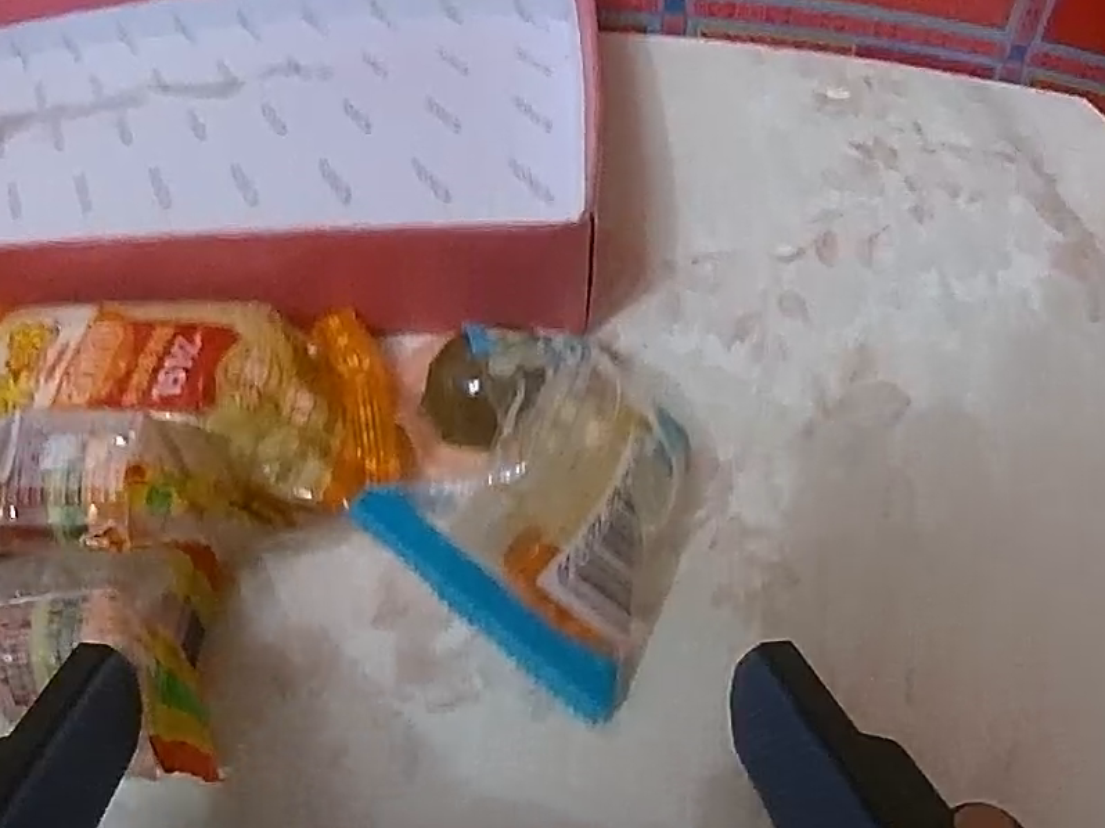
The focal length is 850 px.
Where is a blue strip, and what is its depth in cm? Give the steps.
Position in the image: (500, 611)
Opposite edges: (364, 494), (616, 706)
Span in pixels = √((616 - 364)² + (706 - 494)²) = 329 px
Real span ≈ 5.2 cm
Distance from the camera = focal length · real span / span in pixels = 850 · 5.2 / 329 = 13.4 cm
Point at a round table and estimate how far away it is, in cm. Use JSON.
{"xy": [993, 461], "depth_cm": 15.3}
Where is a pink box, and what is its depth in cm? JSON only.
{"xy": [162, 281], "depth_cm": 17.7}
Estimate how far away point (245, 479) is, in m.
0.155
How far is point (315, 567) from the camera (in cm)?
15.3
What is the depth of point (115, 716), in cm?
9.7
